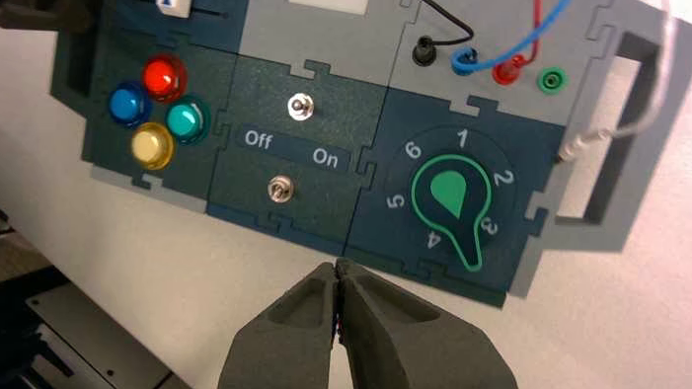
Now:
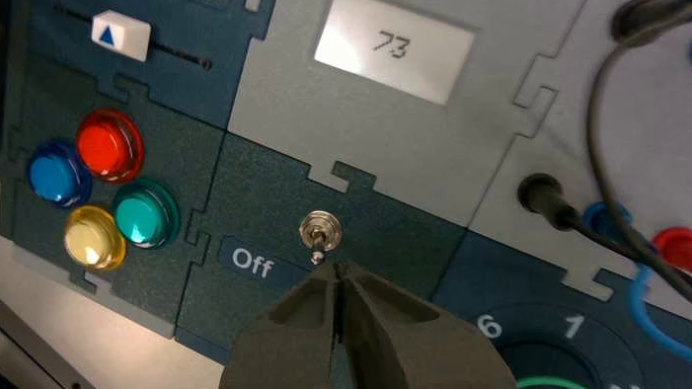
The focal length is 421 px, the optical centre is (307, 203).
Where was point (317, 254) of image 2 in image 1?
[301, 122]
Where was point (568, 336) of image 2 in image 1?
[461, 145]
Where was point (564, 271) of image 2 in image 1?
[449, 101]
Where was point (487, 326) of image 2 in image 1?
[411, 151]
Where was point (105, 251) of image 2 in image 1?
[159, 151]
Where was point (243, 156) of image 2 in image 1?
[249, 68]
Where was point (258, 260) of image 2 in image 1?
[262, 136]
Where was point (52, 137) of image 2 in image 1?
[125, 80]
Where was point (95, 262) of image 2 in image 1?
[151, 160]
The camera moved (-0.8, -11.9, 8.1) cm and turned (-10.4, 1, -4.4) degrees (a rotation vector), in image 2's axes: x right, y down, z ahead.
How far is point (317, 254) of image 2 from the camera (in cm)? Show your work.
Match in image 1: (301, 122)
Lens distortion: small
Without the rotation = (301, 122) rotated by (10.4, -1, 4.4) degrees = (303, 38)
Shift in y = 38 - 254 = -216 px
Pixels from centre = 38 - 203 = -165 px
Depth = (focal length · move down - pixels from centre · move ahead) / shift = (421 · (-11.9) - (-165) · 8.1) / (-216) = (-5009.9 - (-1336.5)) / (-216) = -3673.4 / (-216) = 17.0 cm
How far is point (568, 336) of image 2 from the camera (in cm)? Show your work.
Match in image 1: (461, 145)
Lens distortion: small
Without the rotation = (461, 145) rotated by (10.4, -1, 4.4) degrees = (466, 77)
Shift in y = 77 - 336 = -259 px
Pixels from centre = 77 - 203 = -126 px
Depth = (focal length · move down - pixels from centre · move ahead) / shift = (421 · (-11.9) - (-126) · 8.1) / (-259) = (-5009.9 - (-1020.6)) / (-259) = -3989.3 / (-259) = 15.4 cm
